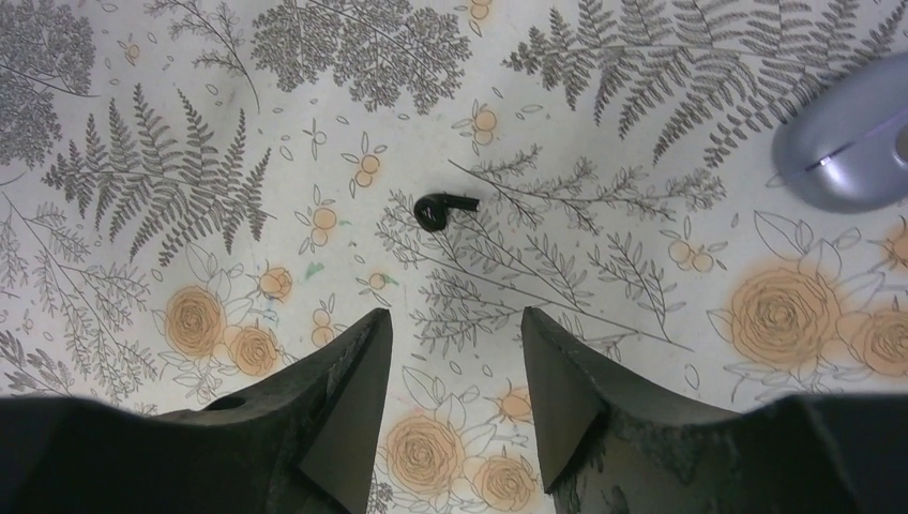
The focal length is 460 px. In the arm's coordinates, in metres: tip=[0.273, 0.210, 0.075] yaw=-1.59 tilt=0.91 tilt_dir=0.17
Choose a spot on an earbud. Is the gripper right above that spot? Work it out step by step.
Earbud: pixel (429, 209)
Spot straight below the gripper: (493, 303)
Gap right in the image ≈ -0.029 m
Gap up in the image ≈ 0.044 m
Image right, in the arm's axes = (cos(yaw), sin(yaw)) = (cos(-1.59), sin(-1.59)) = (-0.019, -1.000)
Image up, in the arm's axes = (-sin(yaw), cos(yaw)) = (1.000, -0.019)
Move = gap right * image right + gap up * image up = -0.029 * (-0.019, -1.000) + 0.044 * (1.000, -0.019) = (0.045, 0.028) m
Target = tip + move = (0.273, 0.210) + (0.045, 0.028) = (0.318, 0.238) m
Distance to move = sqrt(0.045^2 + 0.028^2) = 0.053 m
Lined up (within 0.02 m)? 0.053 >= 0.02, so no
